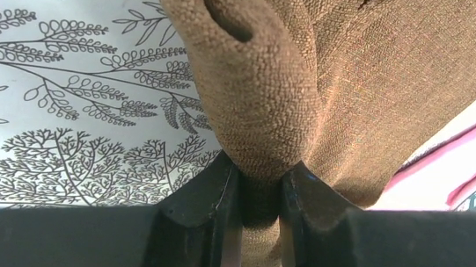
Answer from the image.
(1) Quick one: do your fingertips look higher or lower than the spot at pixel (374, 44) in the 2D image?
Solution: In the 2D image, the fingertips appear lower than the spot at pixel (374, 44).
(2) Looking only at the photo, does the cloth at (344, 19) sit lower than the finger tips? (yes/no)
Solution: No.
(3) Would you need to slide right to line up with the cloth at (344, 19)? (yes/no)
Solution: Yes
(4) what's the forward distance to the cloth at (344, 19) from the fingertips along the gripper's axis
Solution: 0.020 m more.
